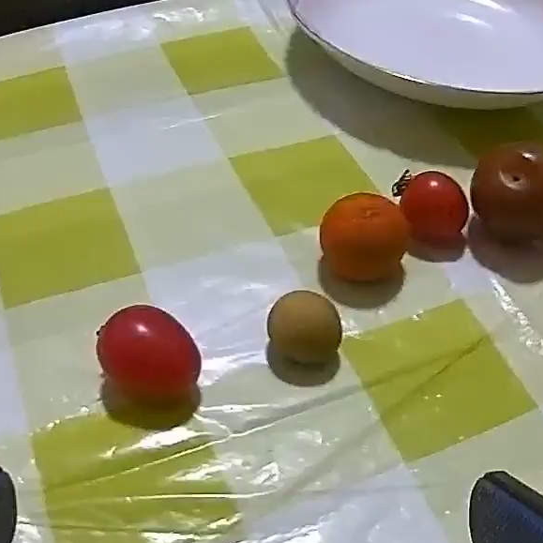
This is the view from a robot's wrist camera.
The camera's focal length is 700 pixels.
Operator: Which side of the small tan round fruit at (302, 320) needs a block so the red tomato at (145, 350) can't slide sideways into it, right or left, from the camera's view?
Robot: Left
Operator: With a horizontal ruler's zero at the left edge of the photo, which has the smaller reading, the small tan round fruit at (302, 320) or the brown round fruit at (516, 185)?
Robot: The small tan round fruit
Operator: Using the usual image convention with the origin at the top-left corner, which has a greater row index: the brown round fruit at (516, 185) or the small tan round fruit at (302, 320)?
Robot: The small tan round fruit
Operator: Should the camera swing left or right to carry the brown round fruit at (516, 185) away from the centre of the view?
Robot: Left
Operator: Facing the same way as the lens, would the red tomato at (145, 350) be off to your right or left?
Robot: Left
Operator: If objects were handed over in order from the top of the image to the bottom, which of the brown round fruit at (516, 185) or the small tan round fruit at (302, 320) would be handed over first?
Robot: The brown round fruit
